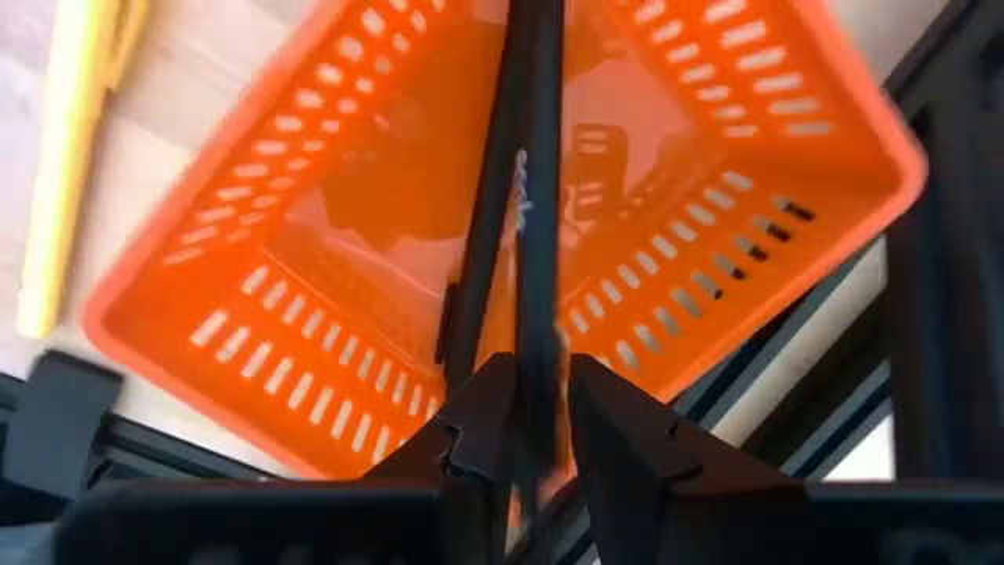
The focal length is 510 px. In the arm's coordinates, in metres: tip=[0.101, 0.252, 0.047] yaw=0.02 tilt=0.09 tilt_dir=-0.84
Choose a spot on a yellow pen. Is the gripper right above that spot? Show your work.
Yellow pen: at (71, 173)
Where the gripper would land: (549, 372)
Gap right in the image ≈ -0.127 m
Gap up in the image ≈ 0.032 m
Image right, in the arm's axes = (cos(yaw), sin(yaw)) = (cos(0.02), sin(0.02)) = (1.000, 0.020)
Image up, in the arm's axes = (-sin(yaw), cos(yaw)) = (-0.020, 1.000)
Move = gap right × image right + gap up × image up = -0.127 × (1.000, 0.020) + 0.032 × (-0.020, 1.000) = (-0.128, 0.029) m
Goal = tip + move = (0.101, 0.252) + (-0.128, 0.029) = (-0.027, 0.281) m
Length of the move = √((-0.128)² + 0.029²) = 0.131 m
Lined up (within 0.02 m)? 0.131 ≥ 0.02, so no
